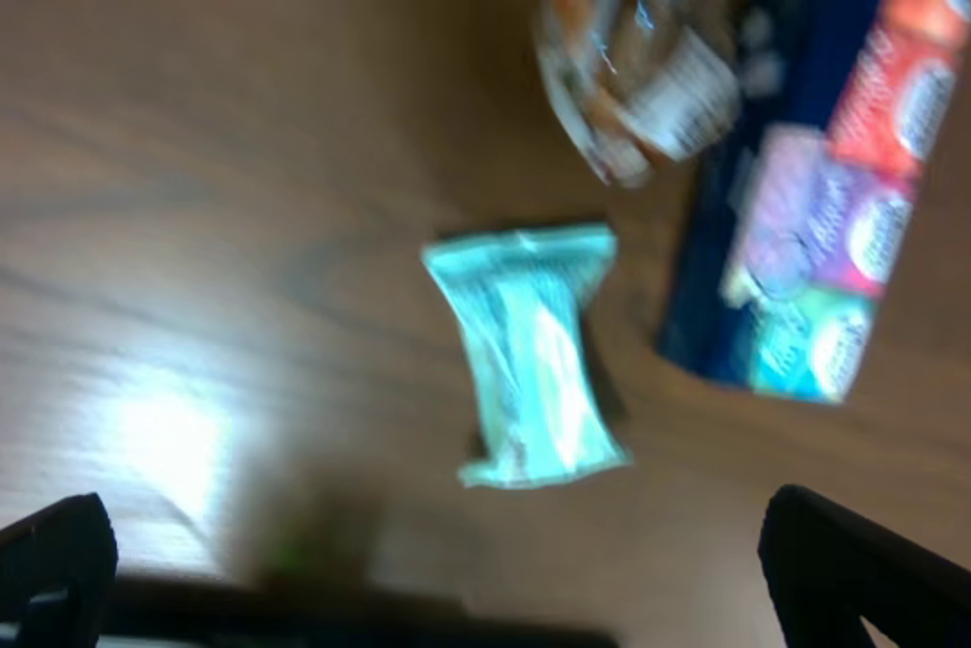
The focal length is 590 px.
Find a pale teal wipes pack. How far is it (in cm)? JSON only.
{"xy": [516, 278], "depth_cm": 25.6}
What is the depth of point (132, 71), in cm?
23.7
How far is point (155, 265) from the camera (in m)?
0.26
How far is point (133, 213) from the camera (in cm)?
24.9
